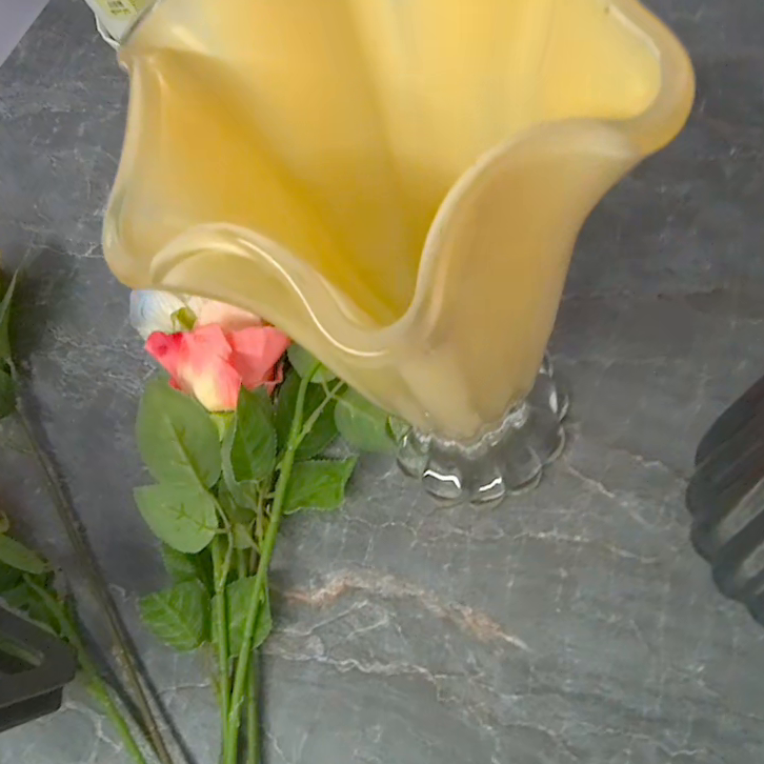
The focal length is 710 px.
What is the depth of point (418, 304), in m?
0.147
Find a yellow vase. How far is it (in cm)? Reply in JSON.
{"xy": [409, 77], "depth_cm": 21.2}
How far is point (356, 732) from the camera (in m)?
0.339
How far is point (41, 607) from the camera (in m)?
0.401
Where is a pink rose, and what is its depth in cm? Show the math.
Location: (213, 361)
Opposite edges: (163, 367), (279, 367)
Size in pixels = 279 - 163 = 116 px
Real size: about 6.2 cm
Distance = focal length * real size / size in pixels = 710 * 6.2 / 116 = 37.9 cm
